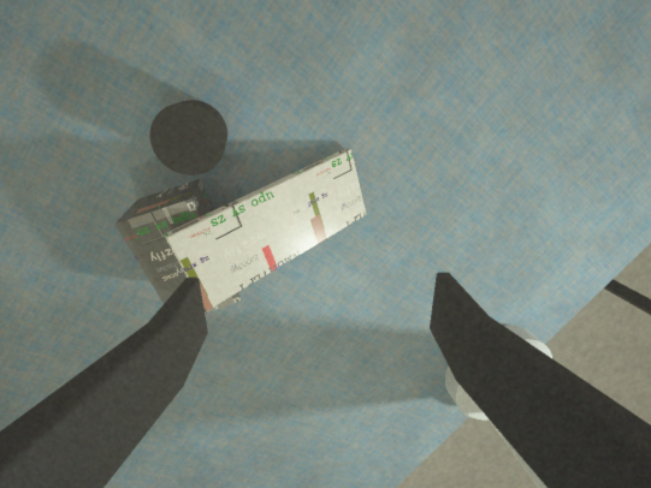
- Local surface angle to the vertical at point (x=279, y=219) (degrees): 67
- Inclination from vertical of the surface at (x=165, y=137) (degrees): 90
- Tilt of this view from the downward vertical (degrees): 29
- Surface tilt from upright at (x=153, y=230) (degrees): 90
